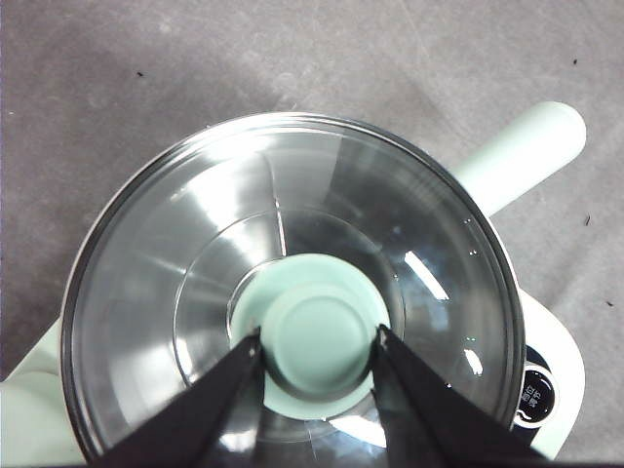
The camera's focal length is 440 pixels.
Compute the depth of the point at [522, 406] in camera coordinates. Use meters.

0.231 m

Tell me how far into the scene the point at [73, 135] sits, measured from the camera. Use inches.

11.7 in

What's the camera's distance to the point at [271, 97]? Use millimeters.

318 mm

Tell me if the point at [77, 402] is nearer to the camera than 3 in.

no

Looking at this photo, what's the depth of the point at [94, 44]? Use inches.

12.1 in

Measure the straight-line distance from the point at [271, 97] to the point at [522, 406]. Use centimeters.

25.0 cm

